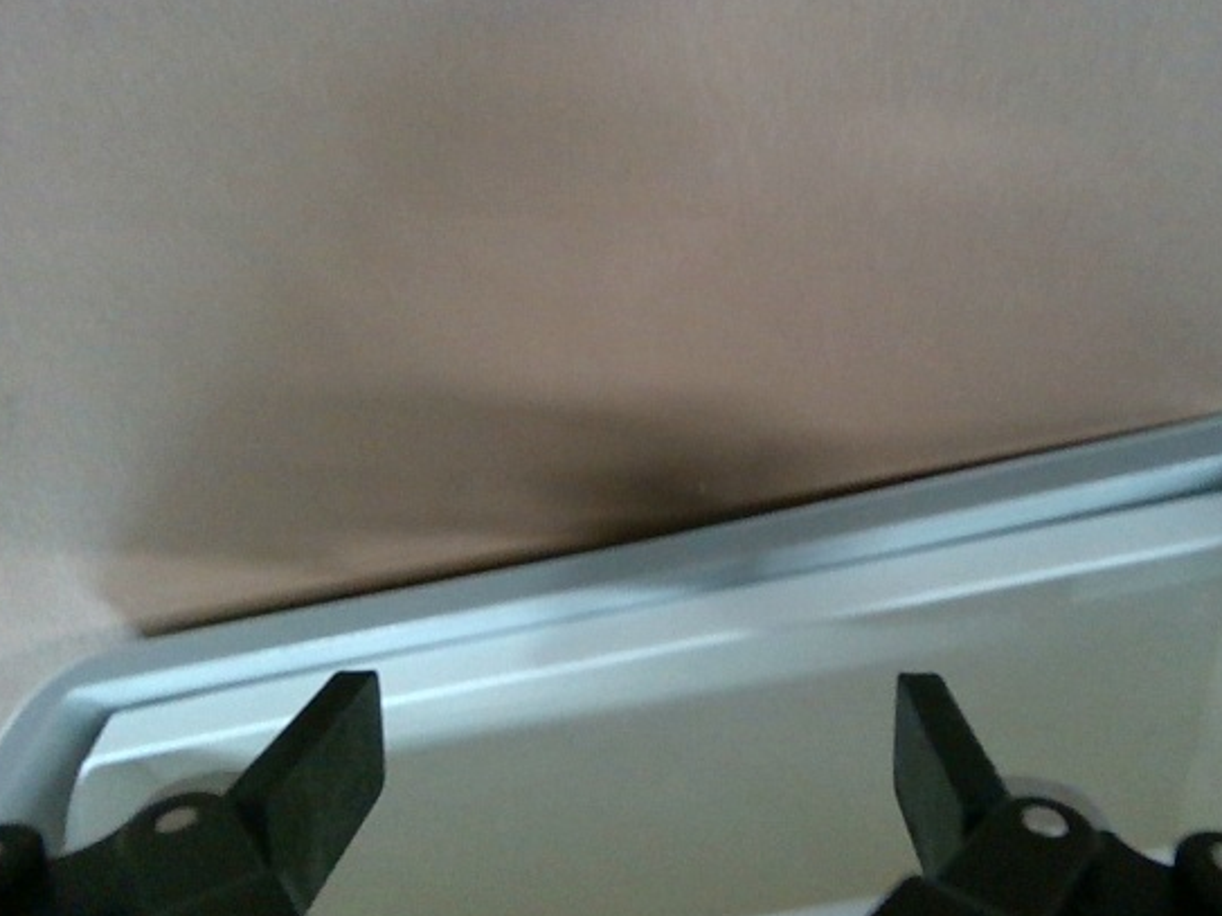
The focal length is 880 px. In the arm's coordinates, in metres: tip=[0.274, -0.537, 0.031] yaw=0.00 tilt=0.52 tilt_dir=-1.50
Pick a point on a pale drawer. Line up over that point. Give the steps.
Pale drawer: at (710, 611)
Spot straight below the gripper: (638, 641)
Gap right in the image ≈ 0.015 m
Gap up in the image ≈ 0.004 m
Image right, in the arm's axes = (cos(yaw), sin(yaw)) = (cos(0.00), sin(0.00)) = (1.000, 0.000)
Image up, in the arm's axes = (-sin(yaw), cos(yaw)) = (0.000, 1.000)
Move = gap right × image right + gap up × image up = 0.015 × (1.000, 0.000) + 0.004 × (0.000, 1.000) = (0.015, 0.004) m
New position = tip + move = (0.274, -0.537) + (0.015, 0.004) = (0.289, -0.533) m
Distance to move = √(0.015² + 0.004²) = 0.016 m
Lined up already (within 0.02 m)? 0.016 < 0.02, so yes
